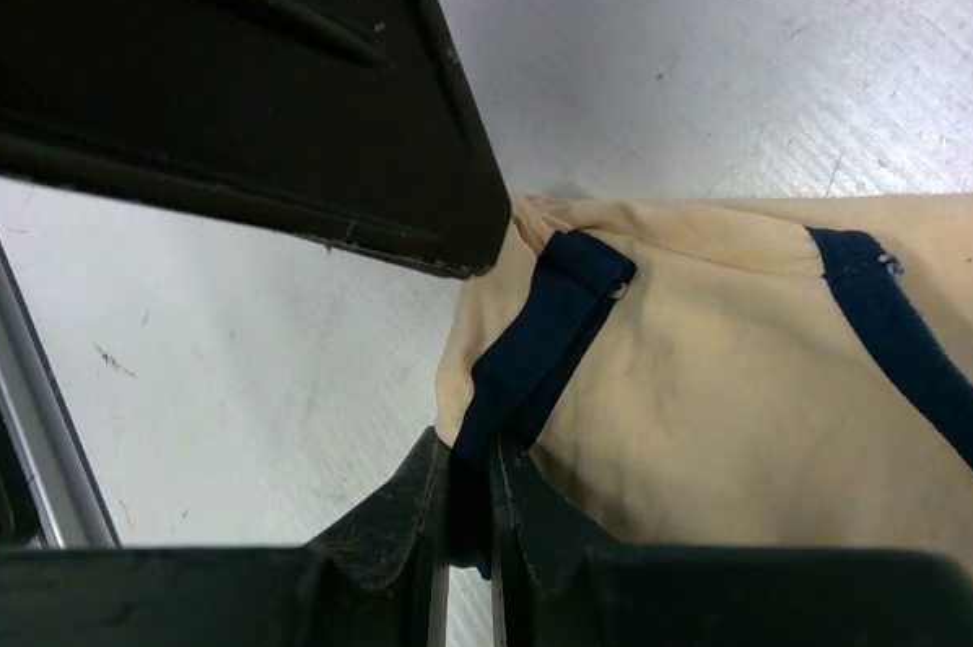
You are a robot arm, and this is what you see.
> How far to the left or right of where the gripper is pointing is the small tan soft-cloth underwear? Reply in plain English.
Estimate: 5.2 cm to the right.
